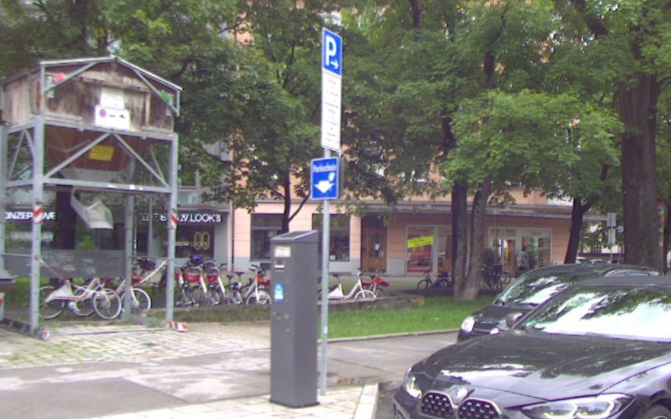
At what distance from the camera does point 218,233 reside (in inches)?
1686

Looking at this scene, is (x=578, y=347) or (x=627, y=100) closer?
(x=578, y=347)

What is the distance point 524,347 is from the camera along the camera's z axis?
507cm

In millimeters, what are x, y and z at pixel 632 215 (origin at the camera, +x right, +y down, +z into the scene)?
(8512, 188, 21749)

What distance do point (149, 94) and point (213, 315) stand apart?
4.52 metres

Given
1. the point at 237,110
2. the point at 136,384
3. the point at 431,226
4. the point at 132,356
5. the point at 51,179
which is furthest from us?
the point at 431,226

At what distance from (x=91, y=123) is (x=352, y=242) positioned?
3105cm

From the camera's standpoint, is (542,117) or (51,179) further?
(542,117)

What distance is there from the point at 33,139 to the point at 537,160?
10060mm

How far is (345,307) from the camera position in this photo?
17538 mm

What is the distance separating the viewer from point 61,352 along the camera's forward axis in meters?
9.93

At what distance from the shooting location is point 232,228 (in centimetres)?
4296

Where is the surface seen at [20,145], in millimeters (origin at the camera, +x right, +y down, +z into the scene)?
(-5225, -1016, 12604)

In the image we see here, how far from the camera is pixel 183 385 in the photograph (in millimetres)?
8127

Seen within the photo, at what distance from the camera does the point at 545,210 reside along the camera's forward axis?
4369 cm

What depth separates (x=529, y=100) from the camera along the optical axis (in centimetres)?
1601

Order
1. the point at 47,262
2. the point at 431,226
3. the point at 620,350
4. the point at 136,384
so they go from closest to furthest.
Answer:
the point at 620,350
the point at 136,384
the point at 47,262
the point at 431,226

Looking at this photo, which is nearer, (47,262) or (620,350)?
(620,350)

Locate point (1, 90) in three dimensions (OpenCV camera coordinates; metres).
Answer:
(-5.66, -1.94, 12.98)

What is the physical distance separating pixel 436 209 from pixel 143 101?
30.1 m

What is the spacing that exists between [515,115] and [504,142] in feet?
1.88

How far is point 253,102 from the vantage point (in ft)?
50.4

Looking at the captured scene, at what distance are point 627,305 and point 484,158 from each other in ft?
33.4
